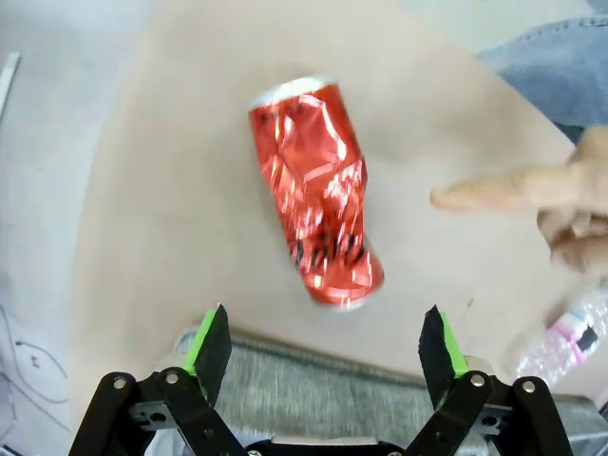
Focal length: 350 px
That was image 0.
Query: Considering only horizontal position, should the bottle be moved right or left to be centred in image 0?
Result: left
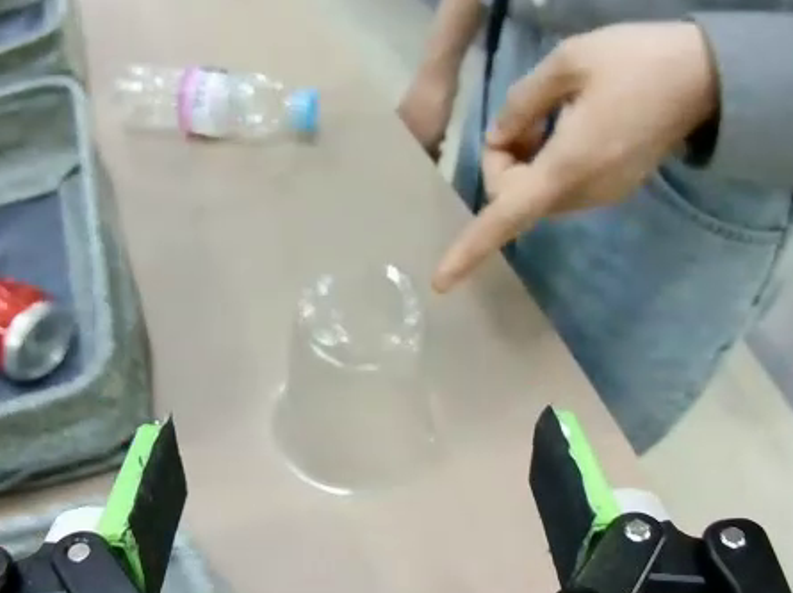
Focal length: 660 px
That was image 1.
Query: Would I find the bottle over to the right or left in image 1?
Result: left
